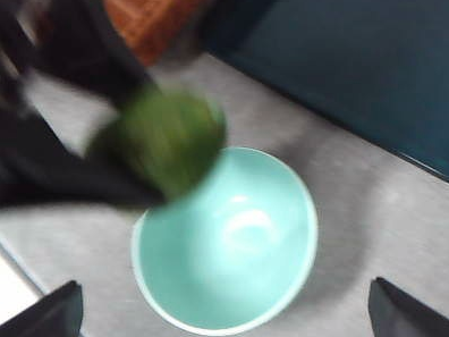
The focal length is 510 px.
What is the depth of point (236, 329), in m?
0.291
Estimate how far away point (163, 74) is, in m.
0.448
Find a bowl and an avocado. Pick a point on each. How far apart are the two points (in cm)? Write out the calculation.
Bowl: pixel (228, 244), depth ≈ 37.3 cm
Avocado: pixel (162, 140), depth ≈ 21.9 cm
Offset across the image ≈ 7.3 cm
Depth offset = 37.3 - 21.9 = 15.4 cm
Distance = √(offset across the image² + depth offset²) = √(7.3² + 15.4²) = 17.0 cm
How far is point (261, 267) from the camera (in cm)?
35.3
